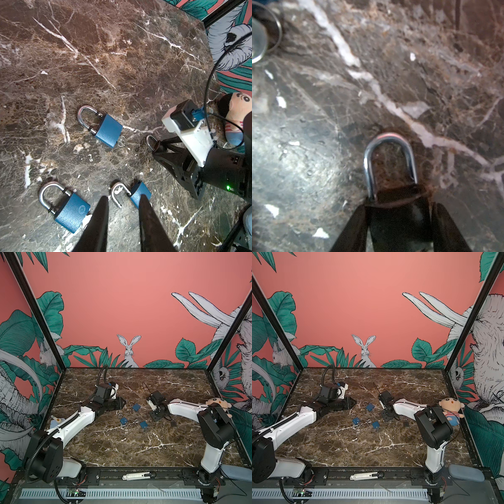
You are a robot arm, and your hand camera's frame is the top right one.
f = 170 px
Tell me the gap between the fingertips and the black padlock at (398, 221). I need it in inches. 0.4
